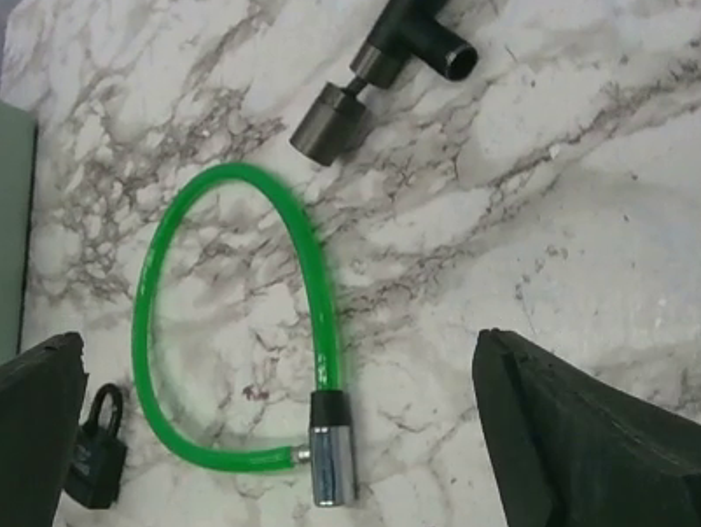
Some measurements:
Prompt: The surface at (198, 244) or the surface at (516, 401): which one is farther away from the camera?
Response: The surface at (198, 244)

Prompt: For this image, determine the depth of the surface at (210, 454). Say it as you would aloud.
Response: Forty centimetres

Prompt: Please report the distance between the lens and the surface at (645, 100). Say it as you would aloud.
Response: Twenty-nine centimetres

